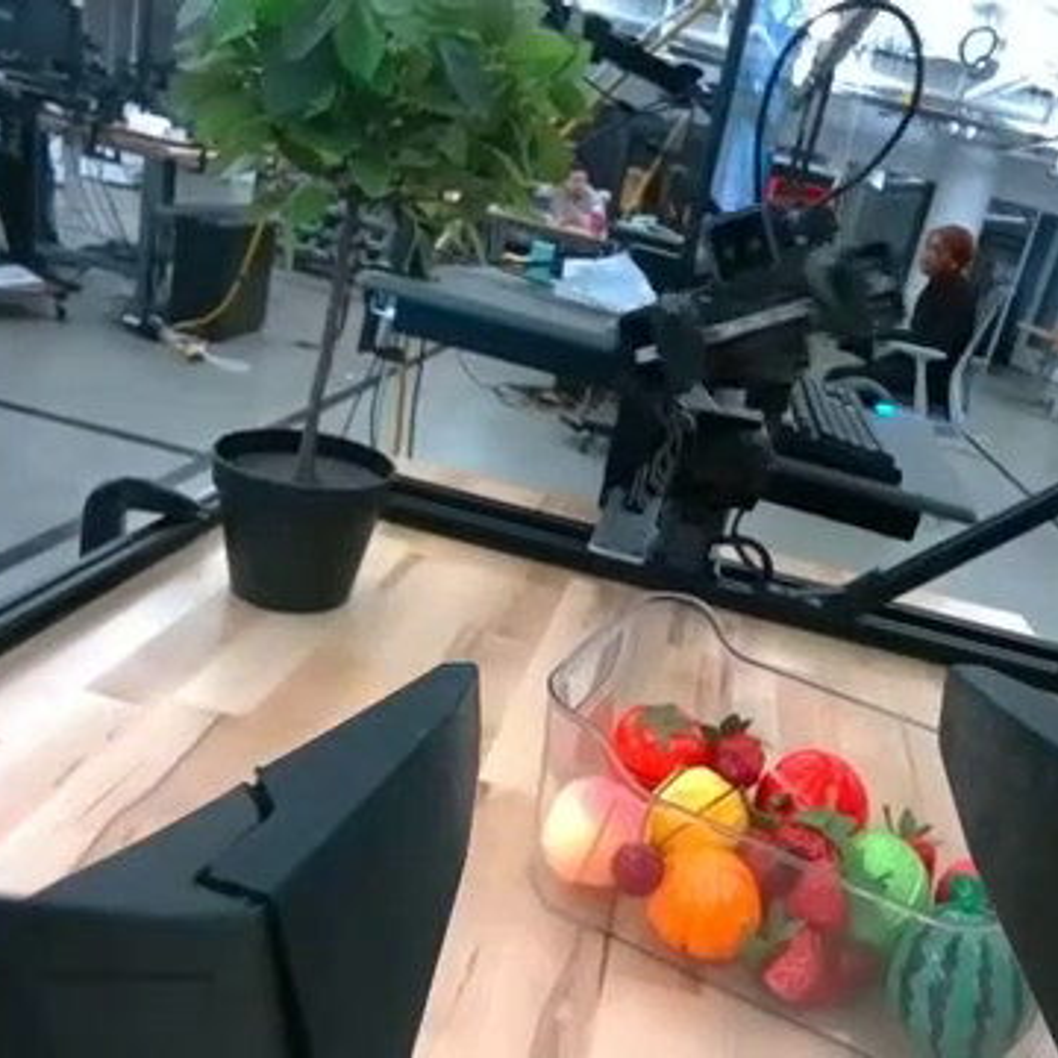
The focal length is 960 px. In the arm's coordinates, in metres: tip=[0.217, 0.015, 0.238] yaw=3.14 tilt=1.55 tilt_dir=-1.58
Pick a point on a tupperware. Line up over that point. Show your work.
Tupperware: pixel (621, 662)
Spot straight below the gripper: below the picture
Gap right in the picture: about 0.030 m
Gap up in the picture: about 0.385 m
Picture right, in the arm's axes = (cos(yaw), sin(yaw)) = (cos(3.14), sin(3.14)) = (-1.000, 0.002)
Picture up, in the arm's axes = (-sin(yaw), cos(yaw)) = (-0.002, -1.000)
Move = gap right * picture right + gap up * picture up = 0.030 * (-1.000, 0.002) + 0.385 * (-0.002, -1.000) = (-0.031, -0.385) m
Target = tip + move = (0.217, 0.015) + (-0.031, -0.385) = (0.186, -0.370) m
Distance to move = sqrt((-0.031)^2 + (-0.385)^2) = 0.386 m
Already lined up (within 0.02 m)? 0.386 >= 0.02, so no
